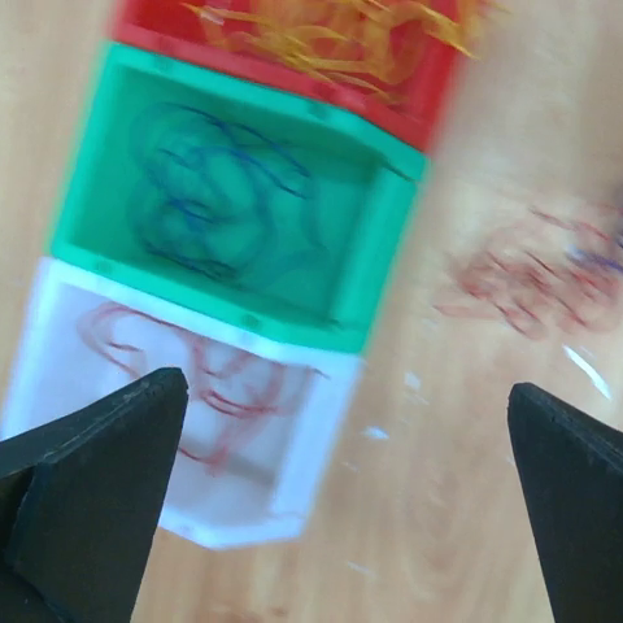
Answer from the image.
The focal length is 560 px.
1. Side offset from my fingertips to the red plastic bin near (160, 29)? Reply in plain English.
The left/right gap between the gripper fingers and the red plastic bin measures 0.108m left.
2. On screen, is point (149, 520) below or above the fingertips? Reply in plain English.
In the picture, point (149, 520) is below the fingertips.
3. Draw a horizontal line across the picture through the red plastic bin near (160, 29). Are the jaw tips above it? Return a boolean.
False.
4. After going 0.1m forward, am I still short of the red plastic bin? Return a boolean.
true
